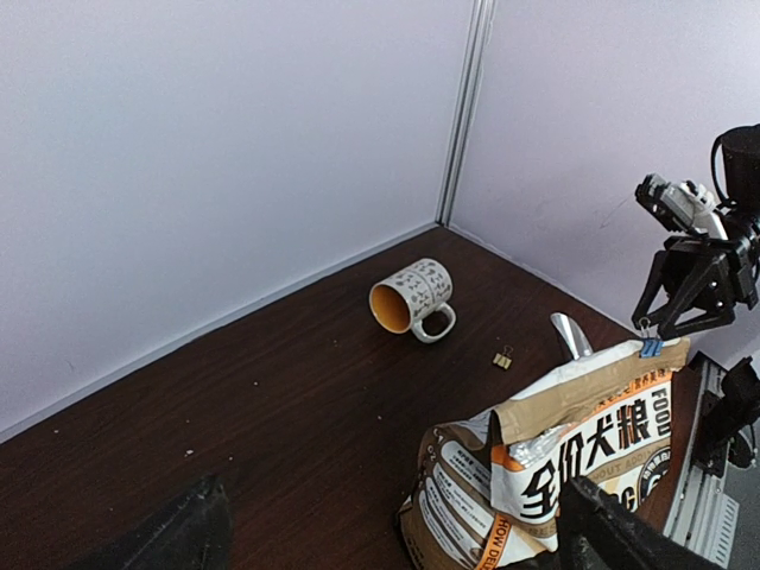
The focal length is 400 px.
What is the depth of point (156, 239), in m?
0.486
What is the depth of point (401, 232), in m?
0.923
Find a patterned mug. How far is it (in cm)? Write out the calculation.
Position in the image: (418, 291)
Opposite edges: (382, 323), (452, 288)
Apparent size = √((452 − 382)² + (323 − 288)²) = 78 px
Real size ≈ 12.9 cm
Depth = focal length × real size / apparent size = 400 × 12.9 / 78 = 66.2 cm
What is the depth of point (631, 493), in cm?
29.2
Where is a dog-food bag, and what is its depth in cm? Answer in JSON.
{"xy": [479, 511], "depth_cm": 26.8}
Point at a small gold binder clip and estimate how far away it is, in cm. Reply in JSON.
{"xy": [502, 359], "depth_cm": 62.4}
